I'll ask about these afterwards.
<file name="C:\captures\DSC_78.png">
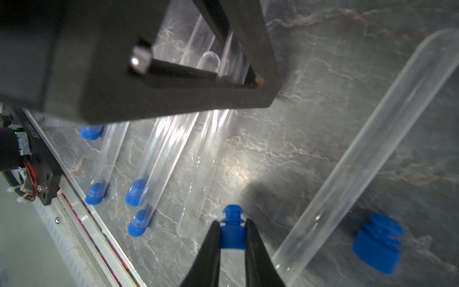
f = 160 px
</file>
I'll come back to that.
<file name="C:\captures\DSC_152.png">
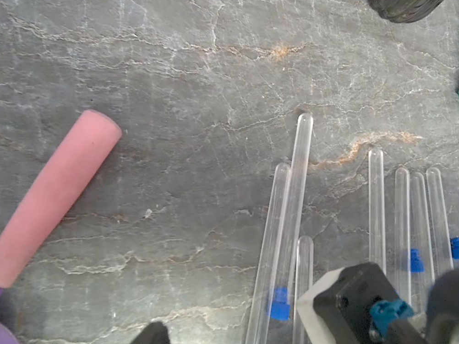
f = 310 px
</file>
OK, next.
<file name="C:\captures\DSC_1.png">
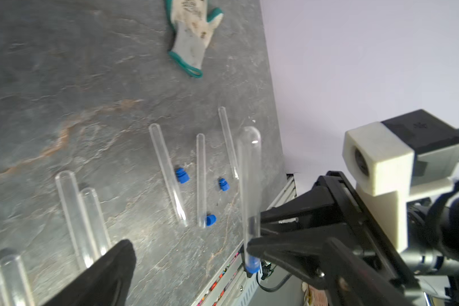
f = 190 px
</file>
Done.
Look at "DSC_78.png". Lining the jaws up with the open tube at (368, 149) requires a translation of 6.8 centimetres to the right and 4.8 centimetres up.
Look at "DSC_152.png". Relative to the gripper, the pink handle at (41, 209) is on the left.
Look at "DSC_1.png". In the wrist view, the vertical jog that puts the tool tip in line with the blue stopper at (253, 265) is 6.1 centimetres down.
